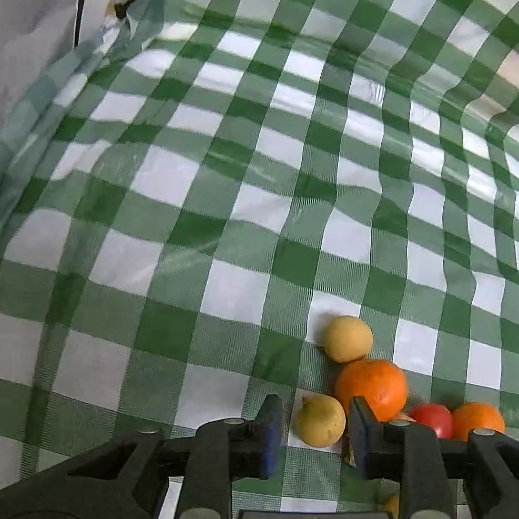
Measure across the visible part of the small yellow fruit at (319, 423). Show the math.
True span ≈ 2.7 cm
Endpoints: (310, 446), (330, 396)
Span in the image = √((330 - 310)² + (446 - 396)²) = 54 px
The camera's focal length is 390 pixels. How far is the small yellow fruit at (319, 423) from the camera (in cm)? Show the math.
Distance from the camera = focal length × true span / span in the image = 390 × 2.7 / 54 = 19.5 cm
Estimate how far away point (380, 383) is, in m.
0.193
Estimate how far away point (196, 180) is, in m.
0.216
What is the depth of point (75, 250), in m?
0.173
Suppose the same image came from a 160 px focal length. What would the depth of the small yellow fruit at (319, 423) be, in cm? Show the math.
Distance from the camera = focal length × true span / span in the image = 160 × 2.7 / 54 = 8.0 cm
